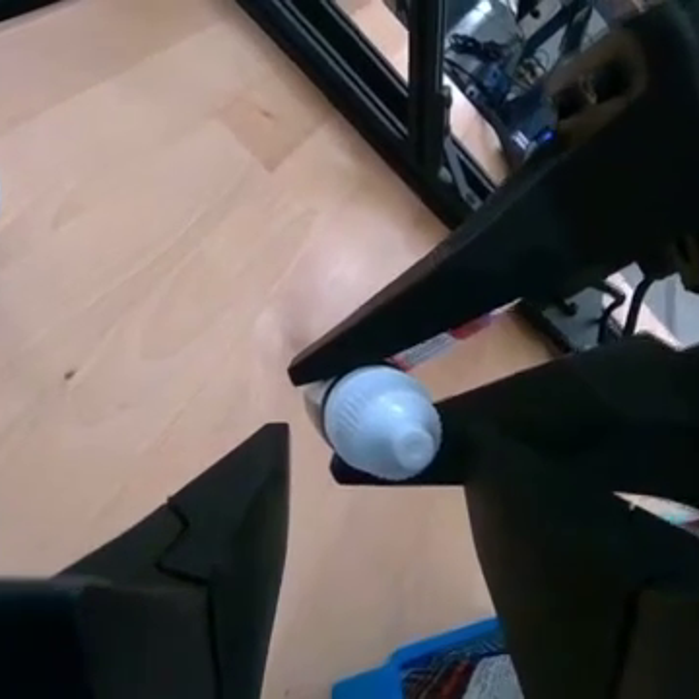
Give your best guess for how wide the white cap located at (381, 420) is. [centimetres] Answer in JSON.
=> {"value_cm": 2.0}
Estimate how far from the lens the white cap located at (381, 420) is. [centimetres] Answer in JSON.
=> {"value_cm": 10.6}
